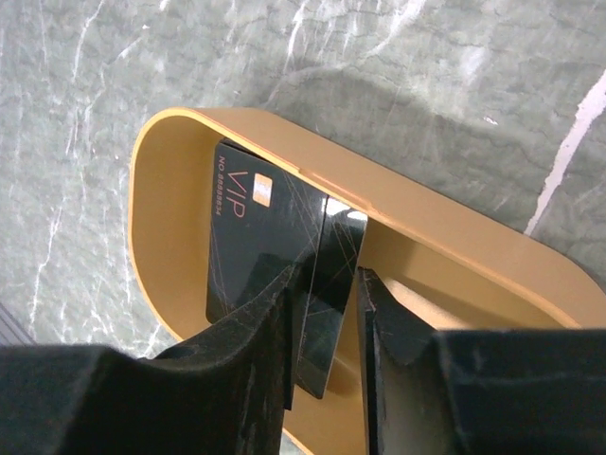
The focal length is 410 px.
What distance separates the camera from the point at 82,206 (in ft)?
1.02

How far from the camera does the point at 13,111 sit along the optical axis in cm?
34.3

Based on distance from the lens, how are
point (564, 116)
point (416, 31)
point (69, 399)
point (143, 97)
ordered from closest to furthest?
point (69, 399), point (564, 116), point (416, 31), point (143, 97)

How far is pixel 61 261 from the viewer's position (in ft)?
1.20

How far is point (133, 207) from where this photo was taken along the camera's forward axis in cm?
18.3

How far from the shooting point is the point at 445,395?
3.2 cm

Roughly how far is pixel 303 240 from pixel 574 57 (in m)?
0.10

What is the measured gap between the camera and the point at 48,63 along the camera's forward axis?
11.32 inches

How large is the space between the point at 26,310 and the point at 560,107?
0.51m

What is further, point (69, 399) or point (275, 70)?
point (275, 70)

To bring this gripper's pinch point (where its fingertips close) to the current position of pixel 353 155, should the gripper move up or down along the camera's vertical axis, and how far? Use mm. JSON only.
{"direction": "up", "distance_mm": 43}

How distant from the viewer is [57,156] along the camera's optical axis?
31.6 centimetres

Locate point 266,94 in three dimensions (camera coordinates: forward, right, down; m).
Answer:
(0.178, -0.015, -0.057)

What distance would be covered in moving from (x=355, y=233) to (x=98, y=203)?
22.7 cm

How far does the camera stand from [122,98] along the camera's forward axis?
0.24 meters

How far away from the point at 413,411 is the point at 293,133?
0.12 m

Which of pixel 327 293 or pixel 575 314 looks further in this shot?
pixel 327 293

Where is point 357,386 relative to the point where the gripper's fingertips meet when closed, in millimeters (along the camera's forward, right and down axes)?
(27, 13, 51)

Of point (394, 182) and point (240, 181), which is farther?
point (240, 181)

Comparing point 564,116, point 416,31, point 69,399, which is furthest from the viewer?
point 416,31

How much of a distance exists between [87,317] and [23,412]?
36.9cm

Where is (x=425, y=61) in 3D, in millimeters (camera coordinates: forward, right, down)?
(132, 41, -55)

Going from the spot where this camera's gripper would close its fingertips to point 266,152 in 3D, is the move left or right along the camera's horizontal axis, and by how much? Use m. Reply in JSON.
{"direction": "left", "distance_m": 0.021}

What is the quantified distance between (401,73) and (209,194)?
10.7 cm

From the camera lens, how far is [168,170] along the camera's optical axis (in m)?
0.18

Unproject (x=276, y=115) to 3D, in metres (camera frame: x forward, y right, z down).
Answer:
(0.165, -0.010, -0.045)

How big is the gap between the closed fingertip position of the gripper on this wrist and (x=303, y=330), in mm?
25
